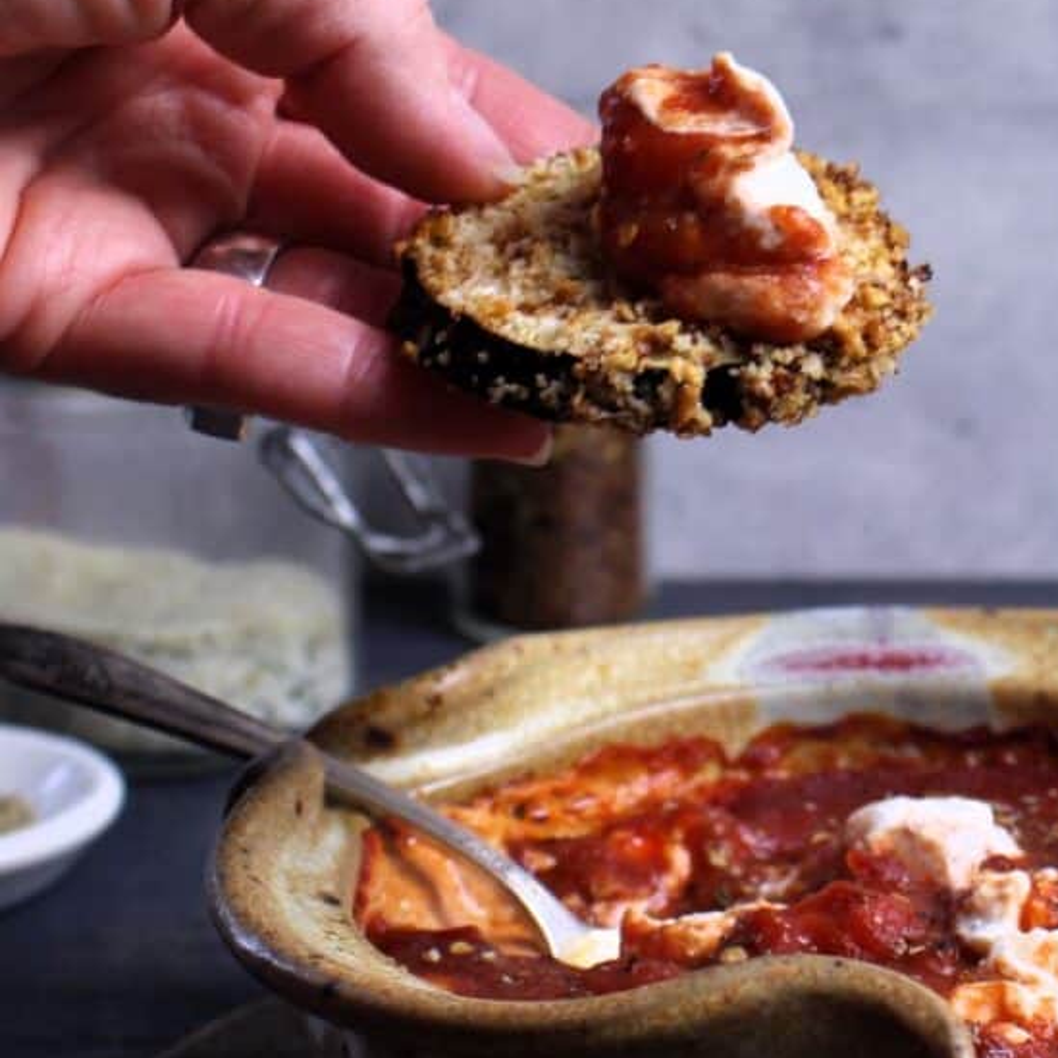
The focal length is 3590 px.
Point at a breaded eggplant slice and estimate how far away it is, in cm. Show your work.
Pixel: (627, 349)
Endpoints: (399, 299), (912, 334)
Size in pixels = √((912 − 399)² + (334 − 299)²) = 514 px
Physical size ≈ 7.3 cm
Distance = focal length × physical size ÷ size in pixels = 3590 × 7.3 ÷ 514 = 51.0 cm
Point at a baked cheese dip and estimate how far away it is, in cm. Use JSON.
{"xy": [910, 870], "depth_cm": 51.2}
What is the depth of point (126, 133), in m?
0.58
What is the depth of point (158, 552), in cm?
73.2
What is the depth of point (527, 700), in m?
0.57
